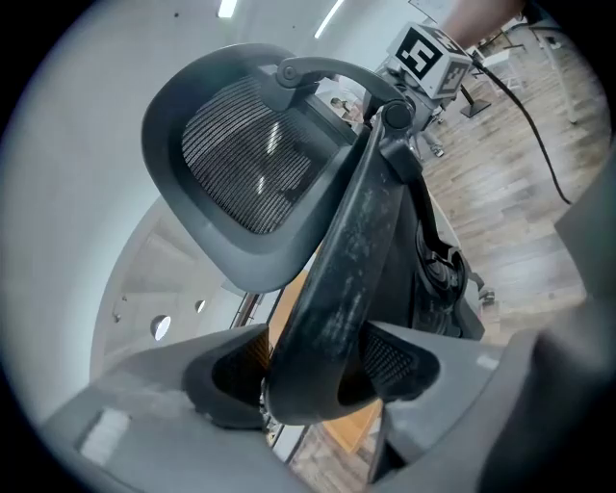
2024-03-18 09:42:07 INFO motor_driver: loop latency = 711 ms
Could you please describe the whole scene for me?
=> A wide, round view shows a gripper with grey jaws reaching around the edge of a dark office chair with a mesh headrest. Behind it there is a light wood-look floor, pale walls and bright ceiling lights. A white block with a black square marker and a dark cable can be seen near the top right.
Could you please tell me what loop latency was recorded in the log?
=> The log recorded a loop latency of 711 ms.
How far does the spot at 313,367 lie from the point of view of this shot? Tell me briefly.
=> 8 centimetres.
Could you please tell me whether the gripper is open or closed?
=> The gripper's jaws are partly open, with part of a dark object between them.
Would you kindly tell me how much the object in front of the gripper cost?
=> I can't tell from the photo.
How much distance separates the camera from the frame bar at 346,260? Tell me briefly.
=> It's roughly 10 centimetres from the lens.
